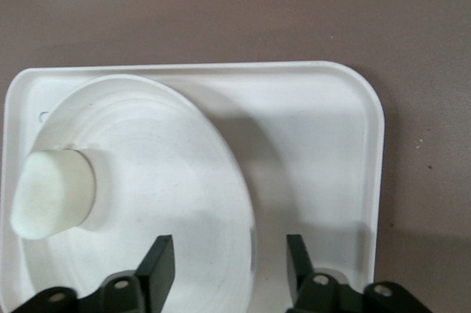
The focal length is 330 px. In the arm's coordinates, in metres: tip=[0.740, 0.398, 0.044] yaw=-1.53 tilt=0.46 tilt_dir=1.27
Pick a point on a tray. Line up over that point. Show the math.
Tray: pixel (301, 124)
Going straight down, the gripper lands at: (258, 231)
Error right in the picture ≈ 0.028 m
Error up in the picture ≈ 0.063 m
Picture right, in the arm's axes = (cos(yaw), sin(yaw)) = (cos(-1.53), sin(-1.53)) = (0.041, -0.999)
Picture up, in the arm's axes = (-sin(yaw), cos(yaw)) = (0.999, 0.041)
Move = error right × picture right + error up × picture up = 0.028 × (0.041, -0.999) + 0.063 × (0.999, 0.041) = (0.064, -0.025) m
New position = tip + move = (0.740, 0.398) + (0.064, -0.025) = (0.804, 0.373) m
Length of the move = √(0.064² + (-0.025)²) = 0.069 m
Lined up to begin with (within 0.02 m)? 0.069 ≥ 0.02, so no
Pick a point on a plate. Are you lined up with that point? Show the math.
Plate: pixel (169, 179)
Going straight down, the gripper lands at: (258, 231)
Error right in the picture ≈ -0.065 m
Error up in the picture ≈ 0.029 m
Picture right, in the arm's axes = (cos(yaw), sin(yaw)) = (cos(-1.53), sin(-1.53)) = (0.041, -0.999)
Picture up, in the arm's axes = (-sin(yaw), cos(yaw)) = (0.999, 0.041)
Move = error right × picture right + error up × picture up = -0.065 × (0.041, -0.999) + 0.029 × (0.999, 0.041) = (0.026, 0.066) m
New position = tip + move = (0.740, 0.398) + (0.026, 0.066) = (0.766, 0.464) m
Length of the move = √(0.026² + 0.066²) = 0.071 m
Lined up (within 0.02 m)? 0.071 ≥ 0.02, so no
